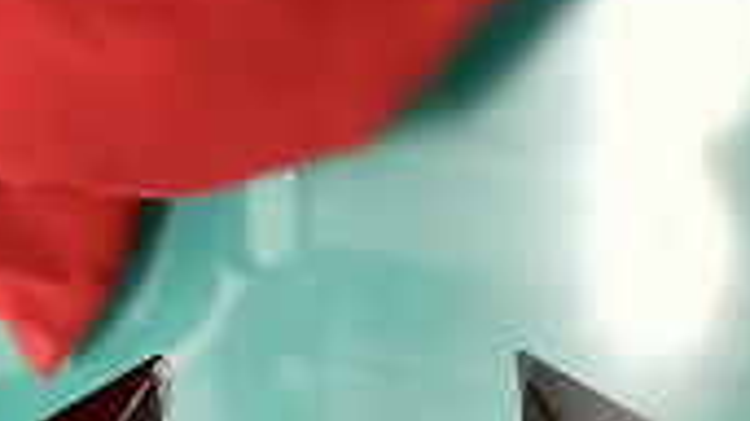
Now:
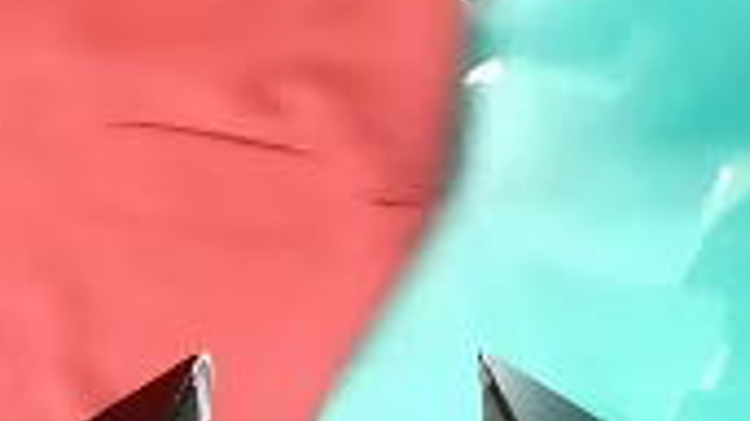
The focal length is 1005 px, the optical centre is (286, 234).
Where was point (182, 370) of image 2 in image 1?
on the gripper
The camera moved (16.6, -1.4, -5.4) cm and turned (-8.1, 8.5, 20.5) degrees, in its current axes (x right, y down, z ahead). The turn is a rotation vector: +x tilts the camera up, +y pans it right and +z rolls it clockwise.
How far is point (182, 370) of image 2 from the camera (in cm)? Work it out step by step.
Same point in image 1: it moves with the camera, so can't triangulate
Depth by eye ≈ 15.9 cm
